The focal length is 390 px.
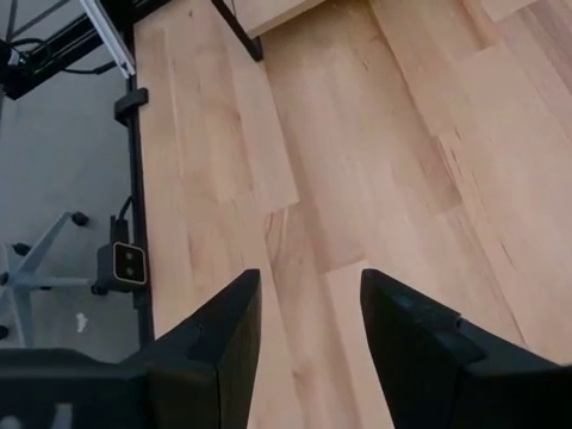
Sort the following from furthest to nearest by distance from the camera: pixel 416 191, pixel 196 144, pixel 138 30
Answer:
1. pixel 138 30
2. pixel 196 144
3. pixel 416 191

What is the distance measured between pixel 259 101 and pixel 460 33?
22.4 cm

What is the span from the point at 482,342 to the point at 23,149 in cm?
260.7

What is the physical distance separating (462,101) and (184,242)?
322 mm

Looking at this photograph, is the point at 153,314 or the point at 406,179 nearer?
the point at 406,179

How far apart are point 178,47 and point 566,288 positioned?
0.546m

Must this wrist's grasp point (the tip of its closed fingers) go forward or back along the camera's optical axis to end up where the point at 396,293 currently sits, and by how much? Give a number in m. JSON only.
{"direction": "back", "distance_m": 0.022}

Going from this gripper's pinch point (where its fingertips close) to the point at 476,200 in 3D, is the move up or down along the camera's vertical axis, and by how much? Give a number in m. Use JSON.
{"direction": "up", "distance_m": 0.031}

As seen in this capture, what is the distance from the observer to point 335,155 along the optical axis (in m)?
0.399

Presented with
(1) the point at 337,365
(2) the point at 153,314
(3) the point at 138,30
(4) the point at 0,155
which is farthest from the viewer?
(4) the point at 0,155

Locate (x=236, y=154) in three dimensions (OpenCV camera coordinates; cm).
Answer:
(-5.8, -7.0, 45.1)

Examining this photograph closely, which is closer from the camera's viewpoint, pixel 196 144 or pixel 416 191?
pixel 416 191

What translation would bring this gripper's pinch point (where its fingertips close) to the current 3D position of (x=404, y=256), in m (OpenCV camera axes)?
(0.095, 0.017, 0.229)

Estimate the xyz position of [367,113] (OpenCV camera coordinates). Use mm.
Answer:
(84, -103, 400)

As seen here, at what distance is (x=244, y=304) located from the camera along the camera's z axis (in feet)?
0.267

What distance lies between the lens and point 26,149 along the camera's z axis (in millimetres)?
2131

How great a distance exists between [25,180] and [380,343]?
2422 millimetres

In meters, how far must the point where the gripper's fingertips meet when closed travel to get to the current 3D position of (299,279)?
0.264

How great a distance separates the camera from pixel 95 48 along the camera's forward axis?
0.659 meters

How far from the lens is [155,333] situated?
0.414 metres

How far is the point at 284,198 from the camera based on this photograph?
407 mm

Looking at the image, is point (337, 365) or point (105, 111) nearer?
point (337, 365)

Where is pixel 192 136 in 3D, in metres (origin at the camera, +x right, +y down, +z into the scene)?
(-0.119, -0.099, 0.490)

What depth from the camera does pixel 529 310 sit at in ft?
0.953

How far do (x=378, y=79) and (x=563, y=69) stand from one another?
0.161m

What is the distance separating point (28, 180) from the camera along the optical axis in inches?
79.92

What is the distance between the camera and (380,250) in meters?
0.349
